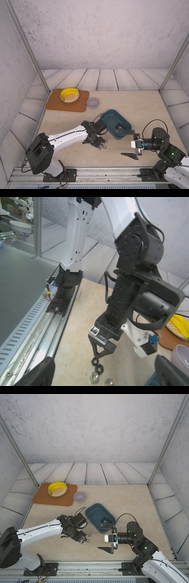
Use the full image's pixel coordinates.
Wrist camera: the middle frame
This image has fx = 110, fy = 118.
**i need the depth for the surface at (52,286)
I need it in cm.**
52 centimetres.

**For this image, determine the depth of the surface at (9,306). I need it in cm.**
38 centimetres.

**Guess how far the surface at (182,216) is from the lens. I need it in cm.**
54 centimetres.

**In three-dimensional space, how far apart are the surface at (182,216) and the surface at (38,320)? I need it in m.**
0.83 metres.

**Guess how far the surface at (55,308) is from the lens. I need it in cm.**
42 centimetres.

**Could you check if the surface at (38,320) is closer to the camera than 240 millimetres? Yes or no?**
No.

